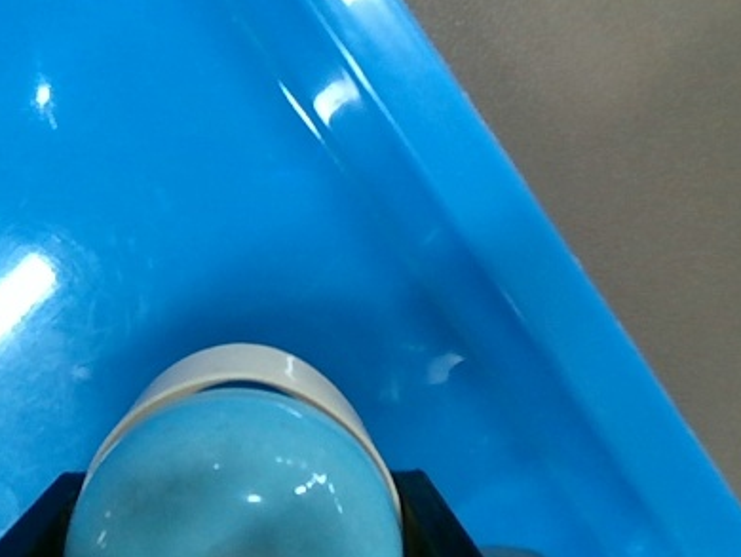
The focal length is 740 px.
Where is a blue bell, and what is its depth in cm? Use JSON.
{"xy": [230, 525], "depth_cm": 11.0}
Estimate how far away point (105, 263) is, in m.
0.162
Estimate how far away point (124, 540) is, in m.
0.111
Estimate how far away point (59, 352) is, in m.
0.165
